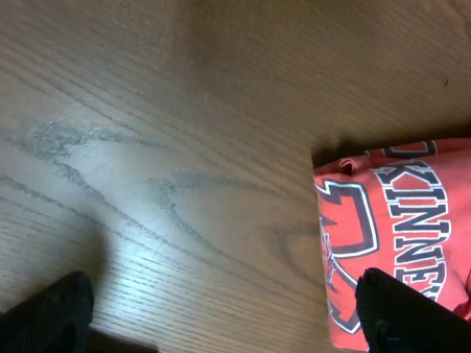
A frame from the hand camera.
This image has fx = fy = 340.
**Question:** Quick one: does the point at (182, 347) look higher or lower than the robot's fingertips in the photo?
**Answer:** lower

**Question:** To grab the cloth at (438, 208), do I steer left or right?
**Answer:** right

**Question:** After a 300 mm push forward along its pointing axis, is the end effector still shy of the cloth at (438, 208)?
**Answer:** no

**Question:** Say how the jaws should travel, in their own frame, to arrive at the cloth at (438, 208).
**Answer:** right: 153 mm, down: 61 mm, forward: 135 mm

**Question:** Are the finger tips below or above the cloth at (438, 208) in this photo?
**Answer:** below

